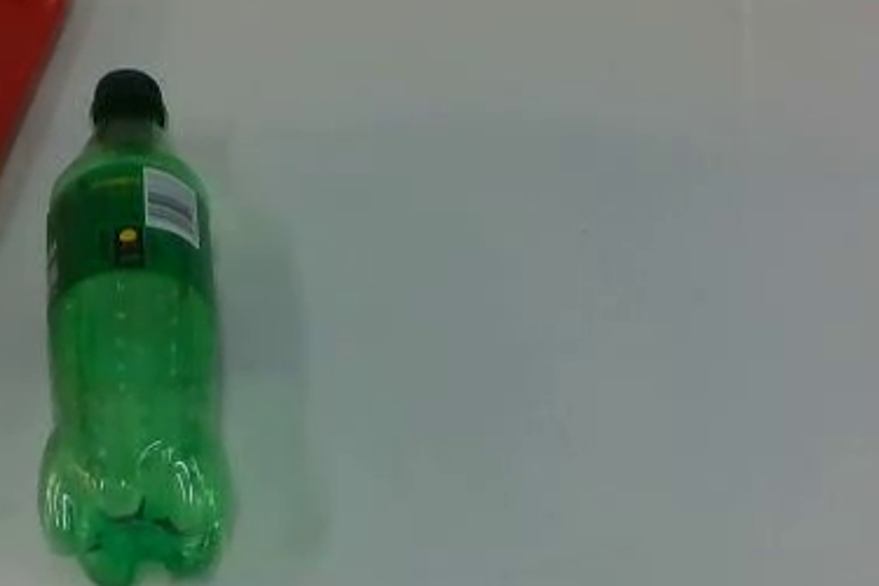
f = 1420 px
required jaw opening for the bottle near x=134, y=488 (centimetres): 5.7
